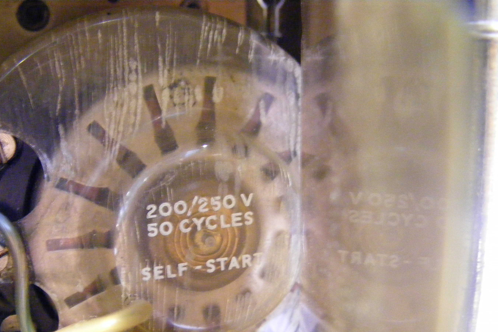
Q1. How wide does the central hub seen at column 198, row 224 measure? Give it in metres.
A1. roughly 0.023 metres

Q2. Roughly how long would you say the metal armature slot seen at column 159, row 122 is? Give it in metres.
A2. roughly 0.012 metres

